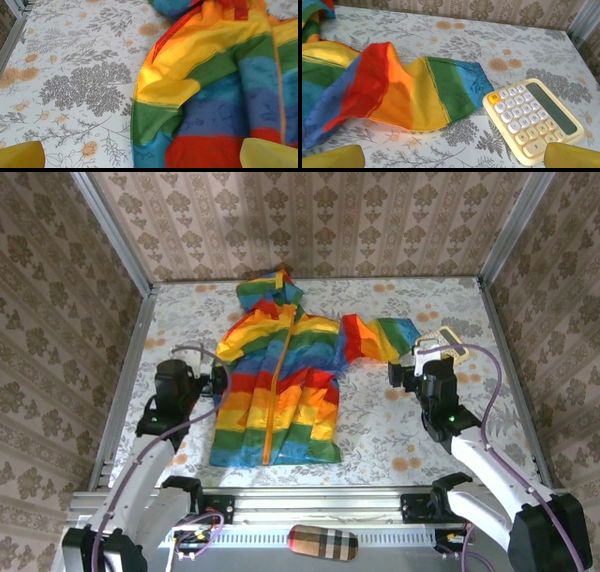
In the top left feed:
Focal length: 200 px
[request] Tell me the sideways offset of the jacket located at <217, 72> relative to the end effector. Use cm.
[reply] 11.1 cm right
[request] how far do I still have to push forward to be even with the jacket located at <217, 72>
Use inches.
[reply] 7.3 in
